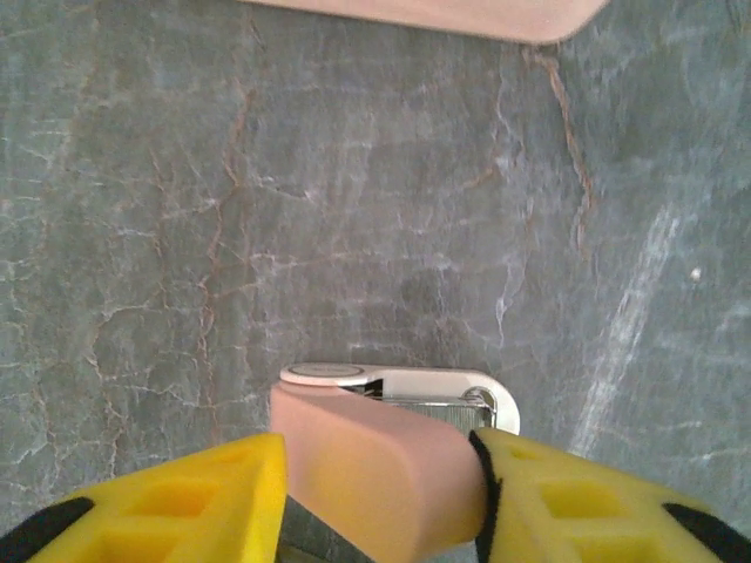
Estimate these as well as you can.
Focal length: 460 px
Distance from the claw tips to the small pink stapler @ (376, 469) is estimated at 1.2 centimetres.
